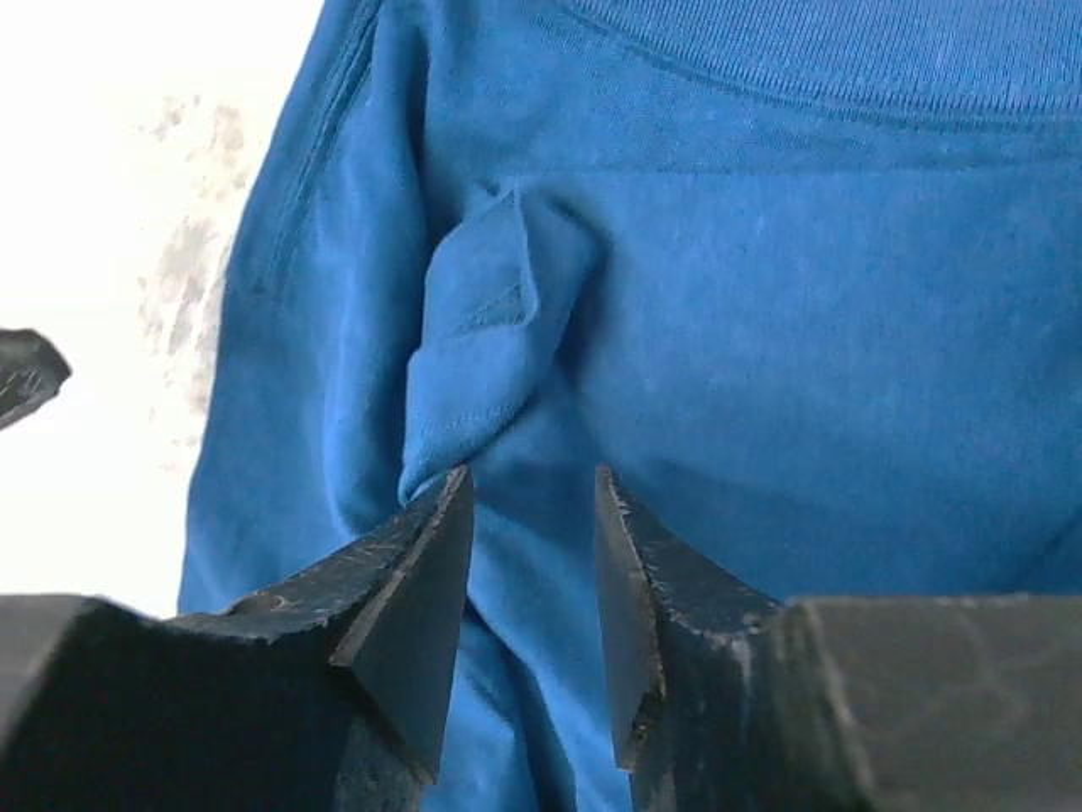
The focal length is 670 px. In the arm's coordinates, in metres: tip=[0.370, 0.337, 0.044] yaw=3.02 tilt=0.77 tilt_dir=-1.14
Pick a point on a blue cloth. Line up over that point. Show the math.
Blue cloth: pixel (741, 252)
Where the gripper would land: (554, 469)
Gap right in the picture ~ 0.038 m
Gap up in the picture ~ 0.050 m
Picture right, in the arm's axes = (cos(yaw), sin(yaw)) = (cos(3.02), sin(3.02)) = (-0.993, 0.121)
Picture up, in the arm's axes = (-sin(yaw), cos(yaw)) = (-0.121, -0.993)
Move = gap right * picture right + gap up * picture up = 0.038 * (-0.993, 0.121) + 0.050 * (-0.121, -0.993) = (-0.044, -0.045) m
Goal = tip + move = (0.370, 0.337) + (-0.044, -0.045) = (0.326, 0.292) m
Distance to move = sqrt((-0.044)**2 + (-0.045)**2) = 0.063 m
Lined up before moving (within 0.02 m)? 0.063 >= 0.02, so no
